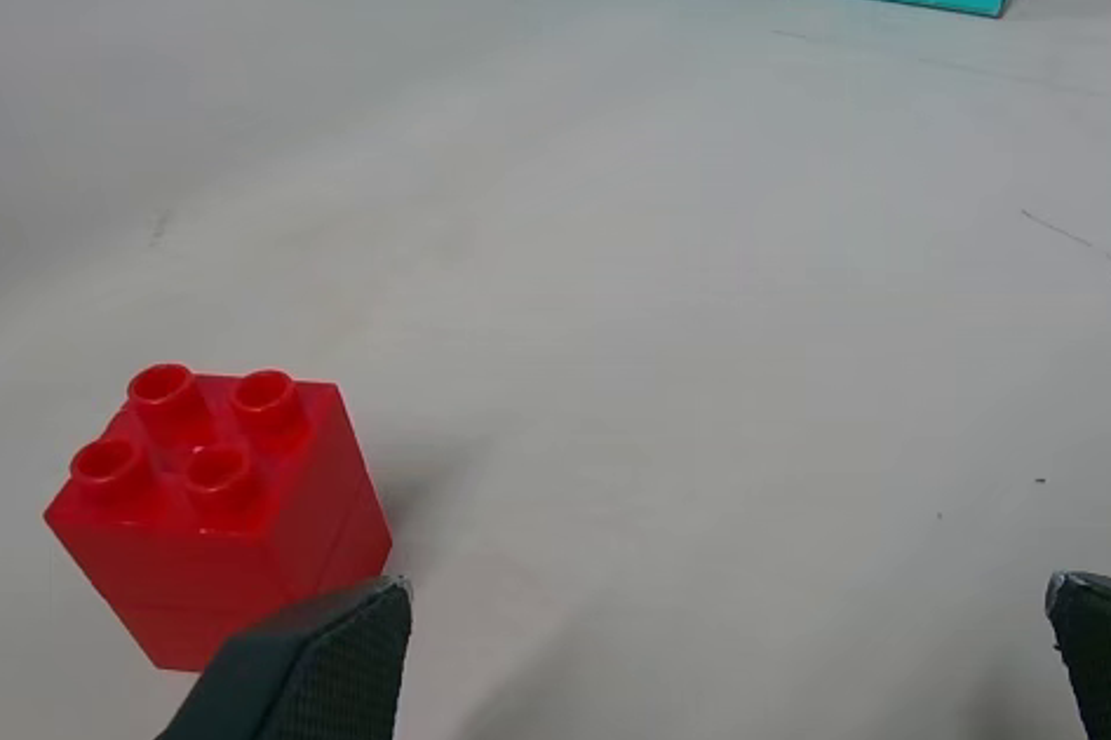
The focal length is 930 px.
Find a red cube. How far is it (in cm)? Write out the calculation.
Pixel: (217, 508)
Edges: (82, 568), (351, 423)
Apparent size = sqrt((351 - 82)**2 + (568 - 423)**2) = 306 px
Physical size ~ 4.0 cm
Distance = focal length * physical size / apparent size = 930 * 4.0 / 306 = 12.2 cm
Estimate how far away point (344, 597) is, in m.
0.091
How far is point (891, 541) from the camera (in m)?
0.152
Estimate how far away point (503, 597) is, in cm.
14.8
